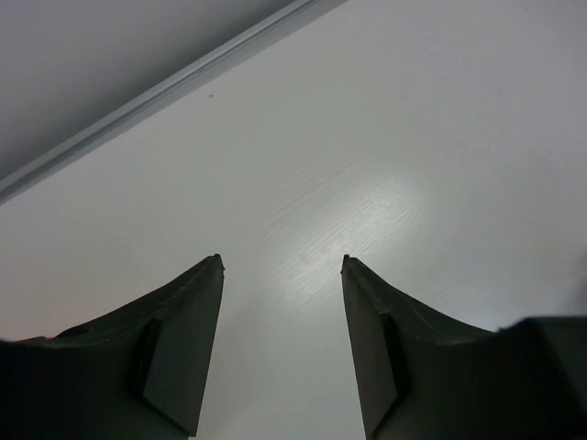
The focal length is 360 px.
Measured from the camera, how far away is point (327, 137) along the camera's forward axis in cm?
41.2

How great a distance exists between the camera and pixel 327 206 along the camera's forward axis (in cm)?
39.3

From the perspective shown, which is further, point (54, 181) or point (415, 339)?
point (54, 181)

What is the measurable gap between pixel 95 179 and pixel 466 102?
0.440 meters

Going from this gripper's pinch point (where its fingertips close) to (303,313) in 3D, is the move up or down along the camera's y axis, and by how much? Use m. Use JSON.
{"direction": "down", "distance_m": 0.075}

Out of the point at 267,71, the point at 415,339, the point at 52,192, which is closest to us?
the point at 415,339

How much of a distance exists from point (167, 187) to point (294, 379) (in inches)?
9.20

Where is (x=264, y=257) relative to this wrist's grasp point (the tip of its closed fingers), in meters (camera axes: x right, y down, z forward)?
(-0.027, 0.019, 0.222)

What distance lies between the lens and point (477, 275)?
39.6cm

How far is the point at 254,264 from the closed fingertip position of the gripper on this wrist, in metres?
0.224

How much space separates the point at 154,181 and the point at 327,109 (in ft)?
0.689

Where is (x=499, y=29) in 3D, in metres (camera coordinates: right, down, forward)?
(0.274, -0.258, 0.481)

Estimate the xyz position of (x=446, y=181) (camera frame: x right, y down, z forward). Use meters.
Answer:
(0.174, -0.045, 0.418)

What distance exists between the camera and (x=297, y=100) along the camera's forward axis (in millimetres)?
418

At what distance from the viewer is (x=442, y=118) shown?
0.437 meters

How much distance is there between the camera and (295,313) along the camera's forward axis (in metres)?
0.362

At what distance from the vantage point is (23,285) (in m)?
0.337

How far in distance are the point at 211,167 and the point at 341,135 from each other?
0.152m

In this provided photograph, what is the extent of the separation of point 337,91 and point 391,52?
0.093 meters

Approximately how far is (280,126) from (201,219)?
138 mm

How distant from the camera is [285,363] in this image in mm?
350

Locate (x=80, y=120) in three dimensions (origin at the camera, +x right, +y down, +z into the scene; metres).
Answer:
(-0.242, -0.111, 0.397)

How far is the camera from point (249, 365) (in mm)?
346

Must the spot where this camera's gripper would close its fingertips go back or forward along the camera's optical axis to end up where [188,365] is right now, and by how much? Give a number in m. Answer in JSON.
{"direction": "back", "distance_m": 0.044}

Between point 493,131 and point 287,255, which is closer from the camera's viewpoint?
point 287,255

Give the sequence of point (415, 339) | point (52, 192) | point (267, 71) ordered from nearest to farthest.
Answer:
point (415, 339)
point (52, 192)
point (267, 71)

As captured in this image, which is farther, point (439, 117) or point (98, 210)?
point (439, 117)
